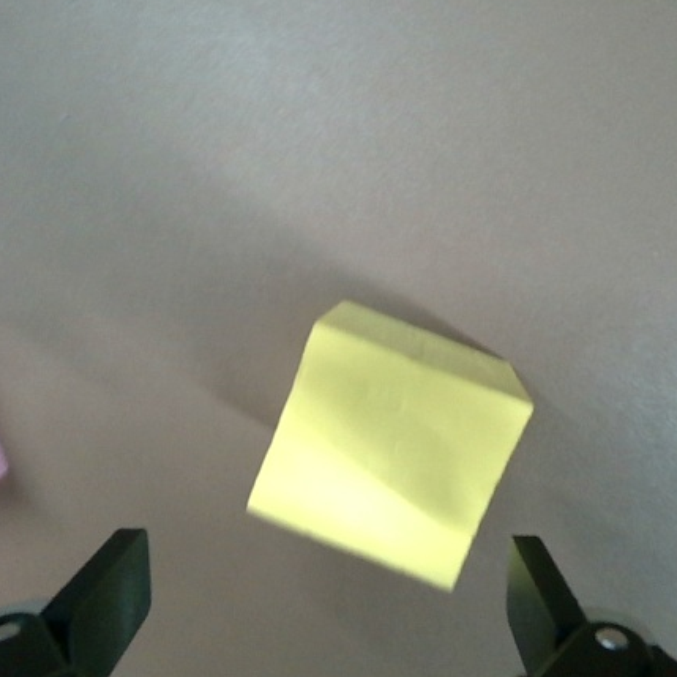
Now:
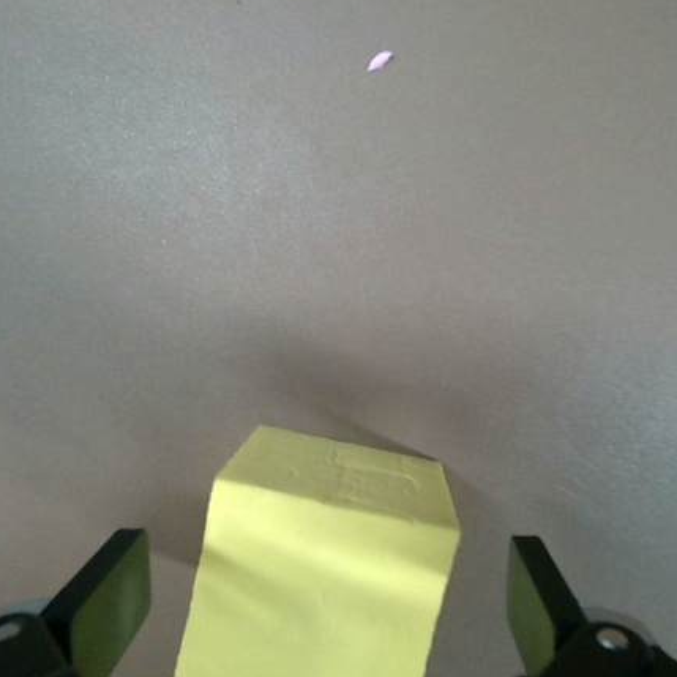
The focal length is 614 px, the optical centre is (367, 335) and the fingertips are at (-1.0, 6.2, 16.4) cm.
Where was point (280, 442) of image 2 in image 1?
[365, 314]
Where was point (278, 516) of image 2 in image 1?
[368, 365]
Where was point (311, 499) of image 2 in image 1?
[401, 354]
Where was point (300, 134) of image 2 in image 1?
[427, 26]
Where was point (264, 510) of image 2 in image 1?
[356, 357]
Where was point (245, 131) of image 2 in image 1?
[373, 14]
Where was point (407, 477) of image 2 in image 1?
[480, 364]
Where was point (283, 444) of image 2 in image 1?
[368, 316]
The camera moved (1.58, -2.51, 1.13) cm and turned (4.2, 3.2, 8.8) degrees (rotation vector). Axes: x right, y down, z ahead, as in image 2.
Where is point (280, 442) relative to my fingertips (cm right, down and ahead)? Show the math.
In image 1: (365, 314)
Lens distortion: small
Without the rotation = (365, 314) rotated by (-4.2, -3.2, -8.8) degrees = (331, 362)
Disparity in y = 362 - 442 = -80 px
Pixels from centre = 362 - 335 = 27 px
Depth = (focal length × move down - pixels from centre × move ahead) / disparity = (614 × (-2.51) - 27 × 1.13) / (-80) = (-1541.14 - 30.51) / (-80) = -1571.65 / (-80) = 19.6 cm
Right of the camera = (x - centre x) × depth / focal length = (280 - 367) × 19.6 / 614 = -2.8 cm
Down from the camera = (y - centre y) × depth / focal length = (442 - 335) × 19.6 / 614 = 3.4 cm
From the fingertips = (right, down, depth) - fingertips = (-2.8, 3.4, 19.6) - (-1.0, 6.2, 16.4) = (-1.8, -2.8, 3.2) cm
Between the fingers? no
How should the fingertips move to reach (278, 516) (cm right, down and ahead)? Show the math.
In image 1: (368, 365)
Lens distortion: small
Without the rotation = (368, 365) rotated by (-4.2, -3.2, -8.8) degrees = (342, 412)
Disparity in y = 412 - 516 = -104 px
Pixels from centre = 412 - 335 = 77 px
Depth = (focal length × move down - pixels from centre × move ahead) / disparity = (614 × (-2.51) - 77 × 1.13) / (-104) = (-1541.14 - 87.01) / (-104) = -1628.15 / (-104) = 15.7 cm
Right of the camera = (x - centre x) × depth / focal length = (278 - 367) × 15.7 / 614 = -2.3 cm
Down from the camera = (y - centre y) × depth / focal length = (516 - 335) × 15.7 / 614 = 4.6 cm
From the fingertips = (right, down, depth) - fingertips = (-2.3, 4.6, 15.7) - (-1.0, 6.2, 16.4) = (-1.3, -1.6, -0.7) cm
Between the fingers? maybe
